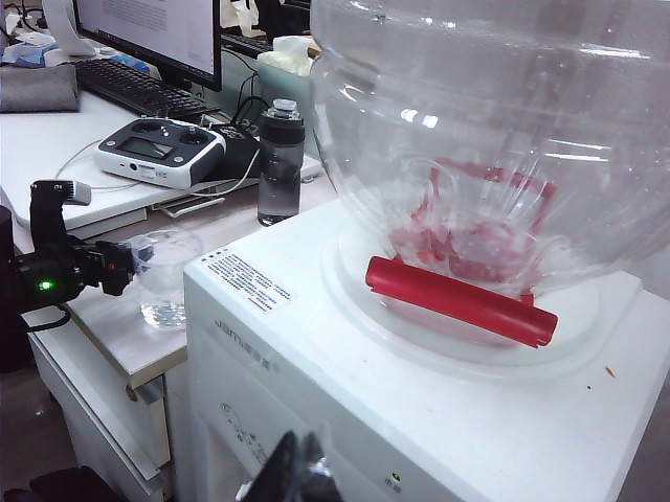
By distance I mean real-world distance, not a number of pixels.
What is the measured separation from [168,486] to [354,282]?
52.4 centimetres

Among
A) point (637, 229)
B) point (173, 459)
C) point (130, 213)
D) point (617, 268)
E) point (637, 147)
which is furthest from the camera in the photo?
point (130, 213)

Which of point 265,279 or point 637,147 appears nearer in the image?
point 637,147

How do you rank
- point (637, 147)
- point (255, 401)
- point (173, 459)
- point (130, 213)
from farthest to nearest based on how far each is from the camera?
1. point (130, 213)
2. point (173, 459)
3. point (255, 401)
4. point (637, 147)

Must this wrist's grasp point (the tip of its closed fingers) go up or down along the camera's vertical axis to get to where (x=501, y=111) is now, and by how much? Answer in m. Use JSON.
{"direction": "up", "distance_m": 0.096}

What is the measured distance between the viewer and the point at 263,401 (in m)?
0.33

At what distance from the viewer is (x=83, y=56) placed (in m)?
1.31

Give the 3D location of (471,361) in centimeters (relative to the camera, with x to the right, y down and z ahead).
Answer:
(8.0, 6.9, 29.3)

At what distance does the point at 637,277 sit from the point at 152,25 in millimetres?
1021

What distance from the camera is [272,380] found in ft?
1.02

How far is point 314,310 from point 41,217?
1.148ft

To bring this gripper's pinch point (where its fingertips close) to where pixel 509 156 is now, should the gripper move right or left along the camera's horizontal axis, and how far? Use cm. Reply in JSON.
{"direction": "right", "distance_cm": 8.4}

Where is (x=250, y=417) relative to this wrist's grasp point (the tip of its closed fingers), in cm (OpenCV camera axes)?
(-5.7, 8.7, 25.5)

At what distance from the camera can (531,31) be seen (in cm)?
18.3

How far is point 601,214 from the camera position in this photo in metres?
0.23

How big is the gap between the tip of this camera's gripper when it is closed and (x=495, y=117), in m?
0.16

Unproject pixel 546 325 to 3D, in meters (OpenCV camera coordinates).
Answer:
(0.112, 0.042, 0.261)

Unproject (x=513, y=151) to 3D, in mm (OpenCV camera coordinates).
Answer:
(76, -44, 211)

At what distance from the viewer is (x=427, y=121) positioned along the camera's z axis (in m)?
0.22

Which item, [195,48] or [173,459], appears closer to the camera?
[173,459]

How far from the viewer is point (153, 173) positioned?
73.7cm

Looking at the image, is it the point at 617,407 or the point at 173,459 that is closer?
the point at 617,407

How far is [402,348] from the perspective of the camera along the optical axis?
0.30 metres

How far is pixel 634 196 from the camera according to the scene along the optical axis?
0.22 m

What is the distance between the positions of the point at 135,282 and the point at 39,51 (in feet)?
3.80

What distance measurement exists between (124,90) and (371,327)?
1.00 m

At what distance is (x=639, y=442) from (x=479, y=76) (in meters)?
0.22
